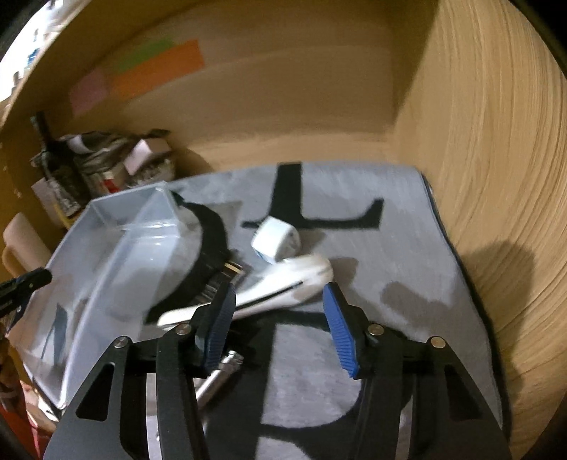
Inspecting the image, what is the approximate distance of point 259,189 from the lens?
0.315 meters

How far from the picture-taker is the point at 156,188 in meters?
0.225

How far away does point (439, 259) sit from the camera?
0.180 m

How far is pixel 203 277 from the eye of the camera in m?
0.218

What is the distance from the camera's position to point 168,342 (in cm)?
6.5

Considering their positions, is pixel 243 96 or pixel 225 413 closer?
pixel 225 413

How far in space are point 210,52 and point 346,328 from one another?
0.413 metres

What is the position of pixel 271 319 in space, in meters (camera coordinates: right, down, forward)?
(-0.005, 0.071, 0.175)

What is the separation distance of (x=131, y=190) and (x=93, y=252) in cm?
12.7

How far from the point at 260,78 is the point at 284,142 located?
12.8 cm

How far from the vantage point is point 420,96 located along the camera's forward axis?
0.200 m

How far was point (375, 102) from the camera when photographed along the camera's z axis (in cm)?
29.7

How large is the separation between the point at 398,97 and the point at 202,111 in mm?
342

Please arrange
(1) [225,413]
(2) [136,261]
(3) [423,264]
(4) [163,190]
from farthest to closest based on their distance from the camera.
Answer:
(2) [136,261] → (4) [163,190] → (3) [423,264] → (1) [225,413]

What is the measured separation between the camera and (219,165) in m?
0.417

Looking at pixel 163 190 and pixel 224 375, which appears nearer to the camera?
pixel 224 375

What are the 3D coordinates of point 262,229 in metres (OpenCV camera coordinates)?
(-0.014, -0.005, 0.209)

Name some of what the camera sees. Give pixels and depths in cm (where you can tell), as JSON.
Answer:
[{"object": "white cube", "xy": [274, 238], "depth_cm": 20.1}, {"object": "white handle", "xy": [283, 283], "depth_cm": 16.1}, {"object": "keys", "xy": [220, 371]}, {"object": "wooden side wall", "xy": [496, 176]}]
